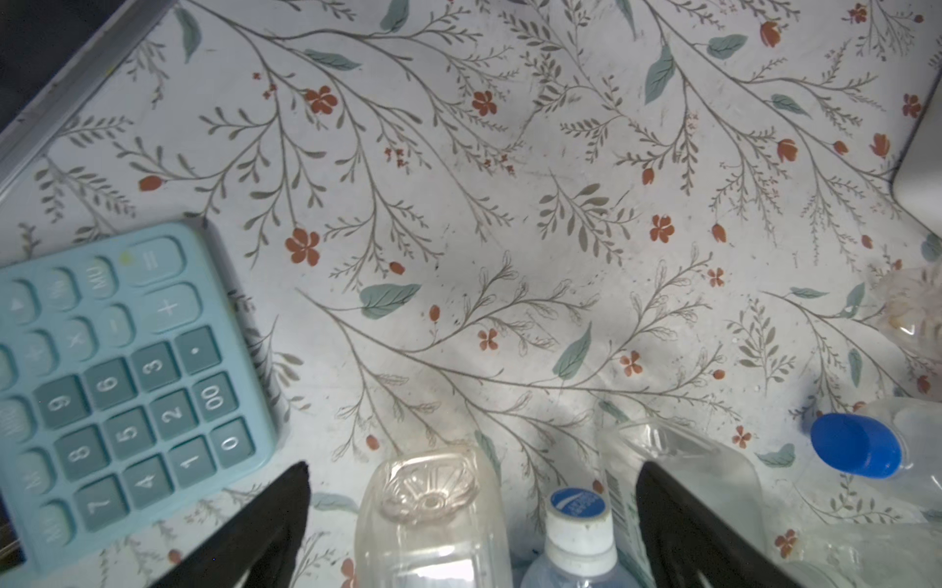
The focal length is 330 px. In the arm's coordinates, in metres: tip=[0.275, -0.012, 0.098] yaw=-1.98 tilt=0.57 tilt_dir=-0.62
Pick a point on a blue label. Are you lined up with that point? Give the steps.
Blue label: pixel (577, 503)
Spot straight below the gripper: (447, 408)
Gap right in the image ≈ 0.059 m
Gap up in the image ≈ -0.036 m
Image right, in the arm's axes = (cos(yaw), sin(yaw)) = (cos(-1.98), sin(-1.98)) = (-0.398, -0.917)
Image up, in the arm's axes = (-sin(yaw), cos(yaw)) = (0.917, -0.398)
Move = gap right × image right + gap up × image up = 0.059 × (-0.398, -0.917) + (-0.036) × (0.917, -0.398) = (-0.056, -0.040) m
New position = tip + move = (0.275, -0.012) + (-0.056, -0.040) = (0.219, -0.052) m
Length of the move = √((-0.056)² + (-0.040)²) = 0.069 m
Lined up (within 0.02 m)? 0.069 ≥ 0.02, so no
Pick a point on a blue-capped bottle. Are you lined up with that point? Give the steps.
Blue-capped bottle: pixel (577, 562)
Spot straight below the gripper: (447, 408)
Gap right in the image ≈ 0.054 m
Gap up in the image ≈ -0.053 m
Image right, in the arm's axes = (cos(yaw), sin(yaw)) = (cos(-1.98), sin(-1.98)) = (-0.398, -0.917)
Image up, in the arm's axes = (-sin(yaw), cos(yaw)) = (0.917, -0.398)
Move = gap right × image right + gap up × image up = 0.054 × (-0.398, -0.917) + (-0.053) × (0.917, -0.398) = (-0.070, -0.028) m
New position = tip + move = (0.275, -0.012) + (-0.070, -0.028) = (0.205, -0.040) m
Length of the move = √((-0.070)² + (-0.028)²) = 0.075 m
Lined up (within 0.02 m)? 0.075 ≥ 0.02, so no
